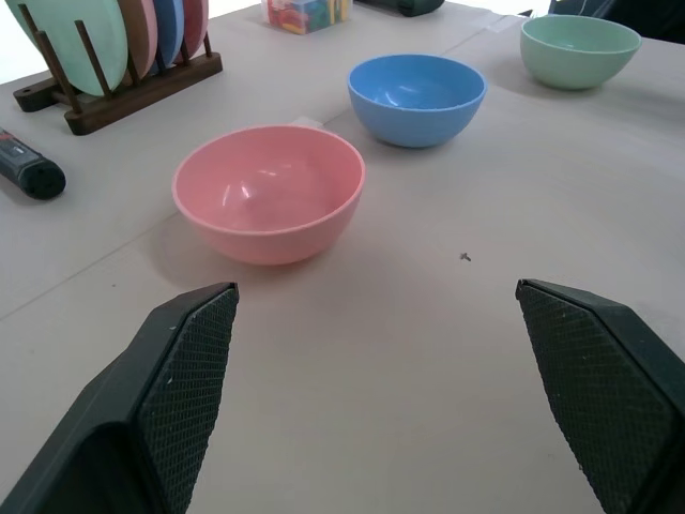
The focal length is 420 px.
### Q: distance between the pink bowl at pixel column 267, row 192 and the spot at pixel column 154, row 487 in m?
0.302 metres

### How far does the camera sit from the pink bowl at pixel column 267, row 192 in m?
0.348 metres

### Please compare the spot at pixel column 199, row 313 and the spot at pixel column 396, row 20 and say which is nearer to the camera.
the spot at pixel column 199, row 313

